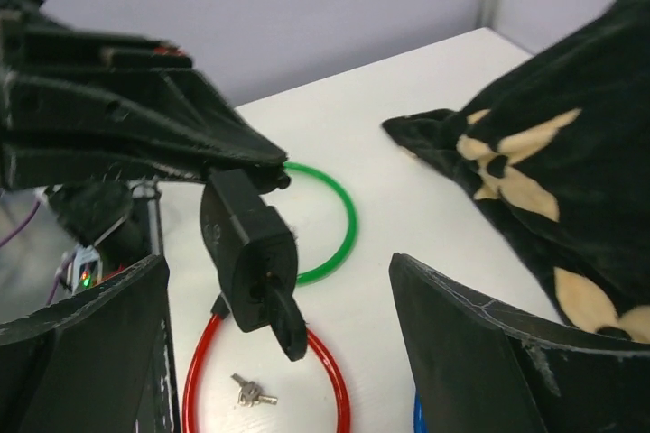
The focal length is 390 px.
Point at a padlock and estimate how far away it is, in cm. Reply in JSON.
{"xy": [249, 244], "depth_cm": 13.6}
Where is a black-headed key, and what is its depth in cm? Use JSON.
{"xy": [285, 320], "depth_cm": 13.8}
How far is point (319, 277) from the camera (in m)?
0.479
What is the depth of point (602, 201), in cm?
34.1
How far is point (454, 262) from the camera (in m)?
0.459
